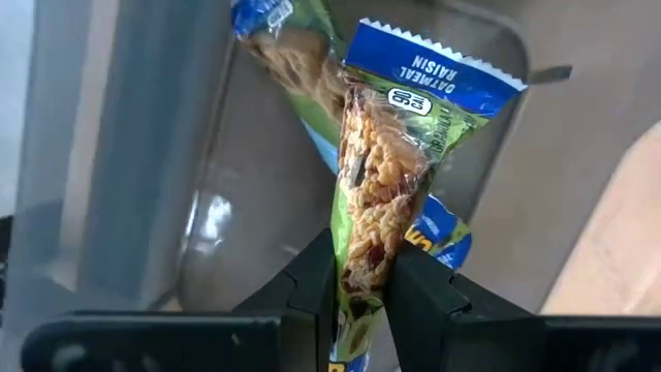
the surface at (232, 266) vs the blue-and-green granola bar at (387, 176), which is further away
The surface at (232, 266).
If you measured straight from the blue-and-green granola bar at (387, 176) to the surface at (279, 299) with a ruler, what would you get?
3.6 centimeters.
Give me the depth of the surface at (390, 235).
7.9 centimeters.
The surface at (570, 186) is less than 7 centimeters from camera, true? Reply YES or NO.
NO.
How much distance separates the camera from the surface at (183, 88)?
16.1 centimeters.
Of the surface at (279, 299) and the surface at (273, 260), which lies nearer to the camera?
The surface at (279, 299).
camera to the surface at (547, 304) distance pls
16.6 centimeters.
